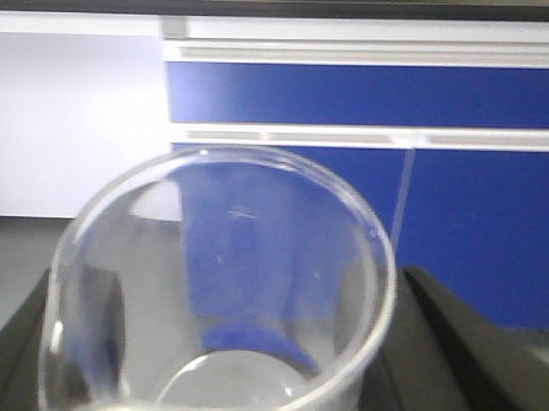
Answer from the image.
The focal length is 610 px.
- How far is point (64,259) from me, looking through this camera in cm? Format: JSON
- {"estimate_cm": 10.4}
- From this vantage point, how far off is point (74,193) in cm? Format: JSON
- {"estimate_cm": 151.0}
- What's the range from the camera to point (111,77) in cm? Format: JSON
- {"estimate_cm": 129.9}
